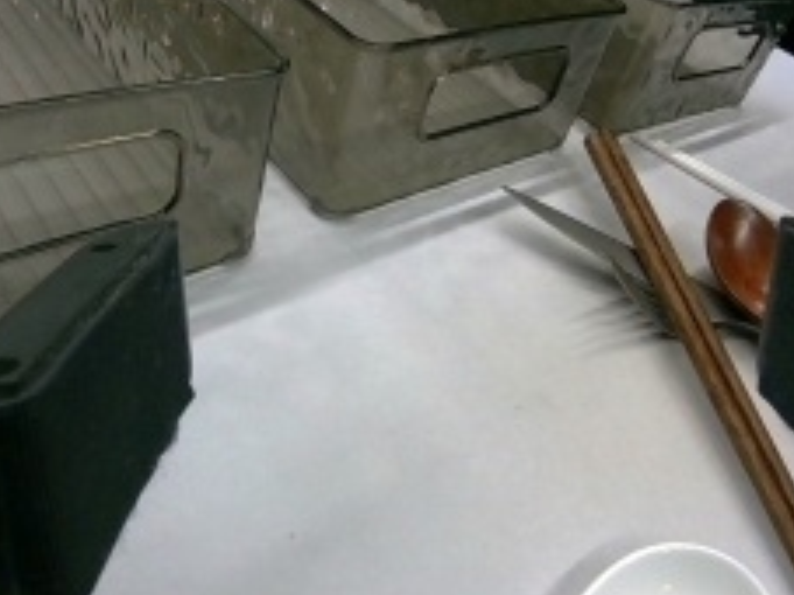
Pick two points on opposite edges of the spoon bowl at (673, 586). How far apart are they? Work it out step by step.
Actual size ≈ 4.3 cm
Edges: (589, 584), (760, 584)
Size in the image = 760 - 589 = 171 px
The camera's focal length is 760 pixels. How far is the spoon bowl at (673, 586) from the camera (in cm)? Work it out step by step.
Distance from the camera = focal length * actual size / size in the image = 760 * 4.3 / 171 = 19.1 cm
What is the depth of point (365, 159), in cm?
28.1
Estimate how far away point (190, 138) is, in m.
0.215
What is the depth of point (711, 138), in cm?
43.3
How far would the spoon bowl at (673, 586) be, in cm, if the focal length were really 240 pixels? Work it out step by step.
Distance from the camera = focal length * actual size / size in the image = 240 * 4.3 / 171 = 6.0 cm
